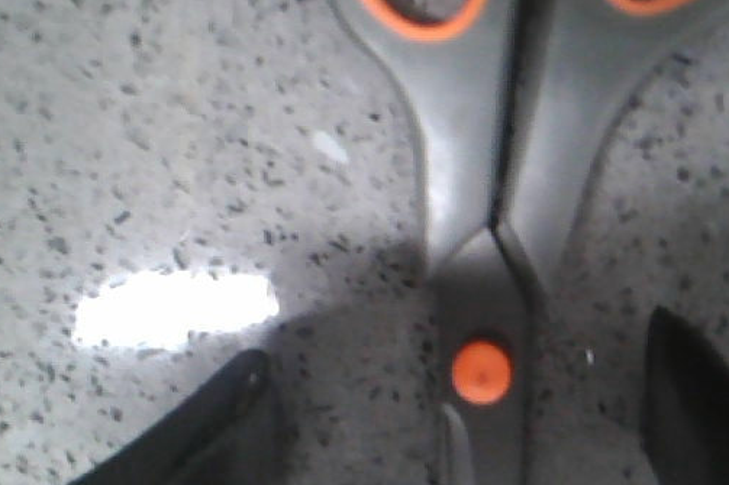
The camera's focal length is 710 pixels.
As seen in the frame, should the scissors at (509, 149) be carried up or down to reach the orange pivot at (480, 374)? down
Does forward motion of 3.8 centimetres put the gripper's fingertips on the far side of the point level with the scissors? Reply YES or NO. YES
